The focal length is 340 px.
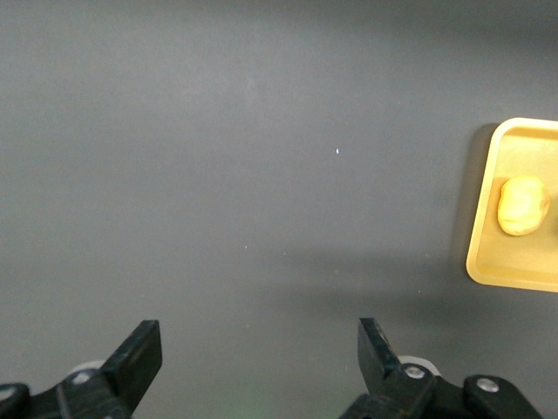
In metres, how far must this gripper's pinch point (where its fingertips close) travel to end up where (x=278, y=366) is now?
0.497

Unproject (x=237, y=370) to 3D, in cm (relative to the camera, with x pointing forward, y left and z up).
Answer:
(61.6, 8.1, -28.8)

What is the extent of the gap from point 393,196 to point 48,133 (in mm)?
584

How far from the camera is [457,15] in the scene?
508 millimetres

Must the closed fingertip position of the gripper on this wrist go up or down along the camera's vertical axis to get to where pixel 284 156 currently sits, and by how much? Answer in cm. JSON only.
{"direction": "up", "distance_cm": 15.4}

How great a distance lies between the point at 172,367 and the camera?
24.45 inches

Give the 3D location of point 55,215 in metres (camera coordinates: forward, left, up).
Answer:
(0.582, 0.393, -0.003)

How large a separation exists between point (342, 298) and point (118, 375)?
1.666ft

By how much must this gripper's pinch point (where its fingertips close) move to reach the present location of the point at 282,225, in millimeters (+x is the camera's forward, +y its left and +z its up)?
(406, -11, 41)

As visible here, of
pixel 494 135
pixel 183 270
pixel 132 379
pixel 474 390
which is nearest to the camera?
pixel 474 390

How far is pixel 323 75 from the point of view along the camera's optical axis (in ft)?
1.735

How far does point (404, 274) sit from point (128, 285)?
0.484 meters

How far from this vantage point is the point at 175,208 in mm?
572

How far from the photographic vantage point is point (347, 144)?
545mm

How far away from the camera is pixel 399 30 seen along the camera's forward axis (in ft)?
1.687

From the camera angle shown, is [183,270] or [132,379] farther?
[183,270]

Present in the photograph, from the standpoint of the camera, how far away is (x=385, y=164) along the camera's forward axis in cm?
54.7

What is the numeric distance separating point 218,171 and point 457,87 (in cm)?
40.2

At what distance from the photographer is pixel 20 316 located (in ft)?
2.019

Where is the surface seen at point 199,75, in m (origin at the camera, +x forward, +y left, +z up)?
(0.536, 0.131, 0.219)

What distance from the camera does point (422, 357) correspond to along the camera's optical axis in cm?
59.9

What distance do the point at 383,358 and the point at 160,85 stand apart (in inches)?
21.47

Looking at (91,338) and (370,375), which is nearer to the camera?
(370,375)

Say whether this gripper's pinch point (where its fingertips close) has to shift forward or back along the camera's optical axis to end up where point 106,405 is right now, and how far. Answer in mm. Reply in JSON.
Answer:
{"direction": "back", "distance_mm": 79}

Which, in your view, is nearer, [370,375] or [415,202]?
[370,375]

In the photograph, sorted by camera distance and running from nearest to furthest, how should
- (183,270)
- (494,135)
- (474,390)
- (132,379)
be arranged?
(474,390) → (132,379) → (494,135) → (183,270)

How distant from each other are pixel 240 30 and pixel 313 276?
414 millimetres
